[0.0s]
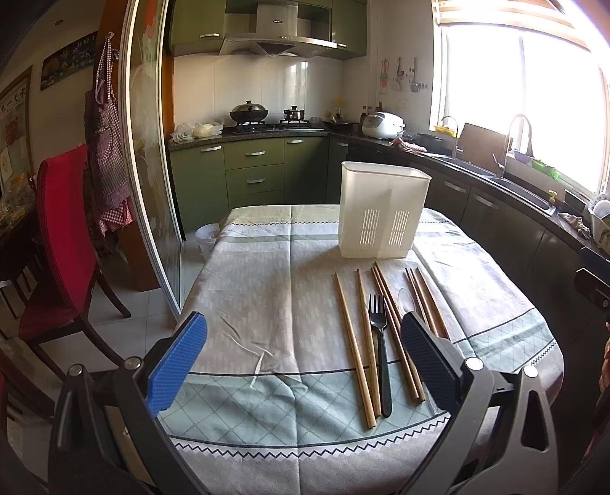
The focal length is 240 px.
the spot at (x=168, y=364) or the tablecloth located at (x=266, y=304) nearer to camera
the spot at (x=168, y=364)
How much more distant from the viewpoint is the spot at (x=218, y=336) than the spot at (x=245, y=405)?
0.072 m
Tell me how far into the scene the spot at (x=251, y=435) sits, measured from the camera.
0.162 m
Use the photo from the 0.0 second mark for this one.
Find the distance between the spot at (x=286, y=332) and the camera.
0.272 m
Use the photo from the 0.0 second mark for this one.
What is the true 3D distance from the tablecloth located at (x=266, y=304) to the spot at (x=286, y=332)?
0.055 m
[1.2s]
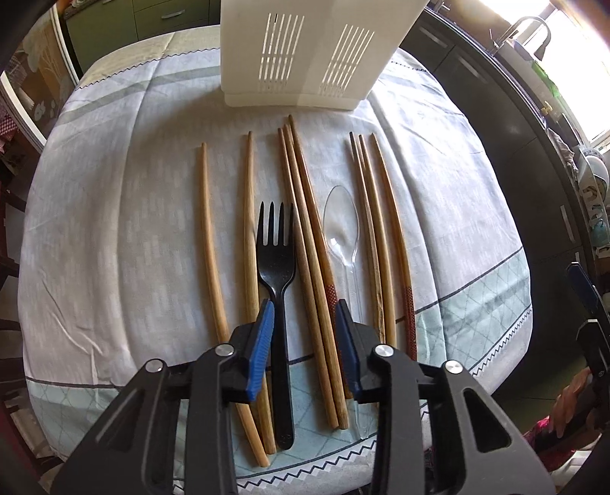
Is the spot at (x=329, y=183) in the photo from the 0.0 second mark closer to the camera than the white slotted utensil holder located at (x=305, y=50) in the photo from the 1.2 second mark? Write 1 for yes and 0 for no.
0
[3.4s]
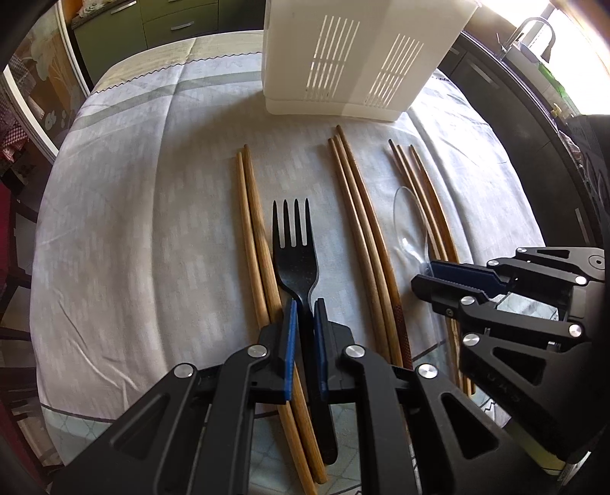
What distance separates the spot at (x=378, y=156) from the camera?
0.175 m
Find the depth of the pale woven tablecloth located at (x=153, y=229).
0.127 m
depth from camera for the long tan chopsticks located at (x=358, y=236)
0.145 m
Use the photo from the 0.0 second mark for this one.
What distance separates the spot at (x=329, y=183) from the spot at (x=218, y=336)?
1.877 m
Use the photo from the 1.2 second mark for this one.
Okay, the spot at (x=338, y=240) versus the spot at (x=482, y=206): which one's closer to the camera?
the spot at (x=338, y=240)
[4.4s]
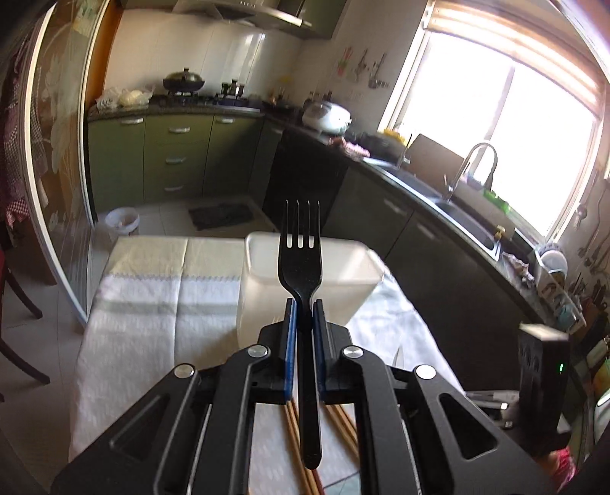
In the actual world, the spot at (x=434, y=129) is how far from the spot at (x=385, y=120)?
0.362 m
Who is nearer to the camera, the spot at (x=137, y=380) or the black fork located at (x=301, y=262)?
the black fork located at (x=301, y=262)
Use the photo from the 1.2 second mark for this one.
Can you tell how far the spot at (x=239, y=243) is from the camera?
0.147 m
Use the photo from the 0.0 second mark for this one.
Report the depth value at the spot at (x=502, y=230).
0.706 m
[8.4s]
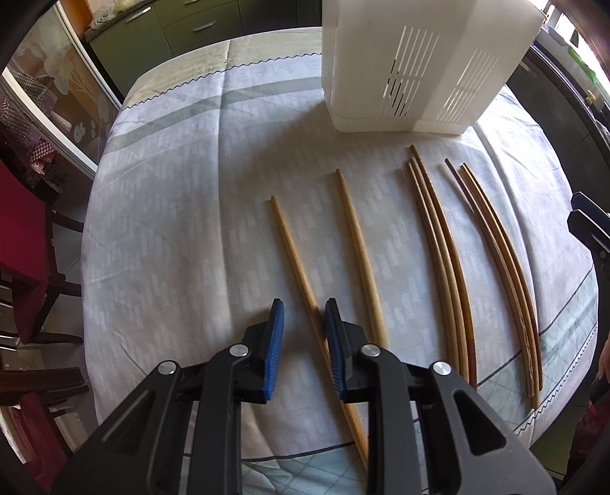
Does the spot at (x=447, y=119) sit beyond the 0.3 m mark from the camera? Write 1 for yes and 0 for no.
0
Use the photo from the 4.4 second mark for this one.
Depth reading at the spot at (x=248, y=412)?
0.053 m
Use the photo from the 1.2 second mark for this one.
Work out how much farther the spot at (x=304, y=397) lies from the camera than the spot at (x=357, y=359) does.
0.057 m
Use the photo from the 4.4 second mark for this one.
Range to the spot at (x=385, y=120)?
1.425 m
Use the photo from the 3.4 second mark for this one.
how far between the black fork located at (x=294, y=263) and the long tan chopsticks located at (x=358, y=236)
0.045 m
